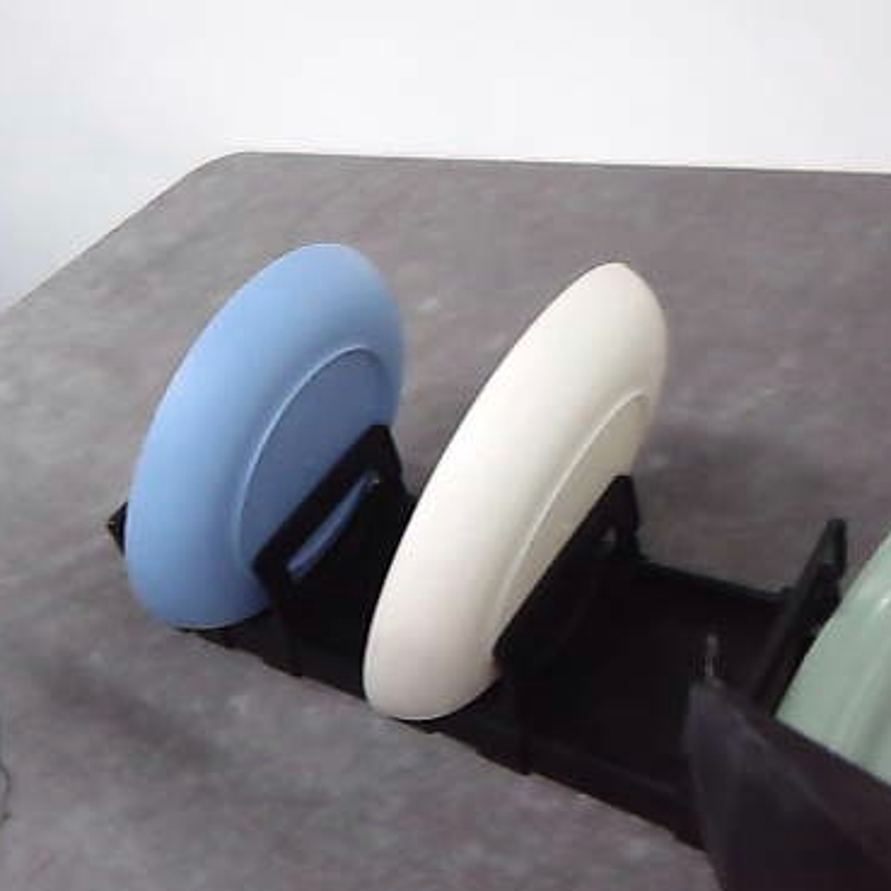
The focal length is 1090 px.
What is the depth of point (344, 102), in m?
0.981
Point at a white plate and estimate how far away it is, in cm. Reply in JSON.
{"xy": [520, 493], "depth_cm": 34.9}
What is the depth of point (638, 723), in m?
0.452
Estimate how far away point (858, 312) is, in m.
0.614
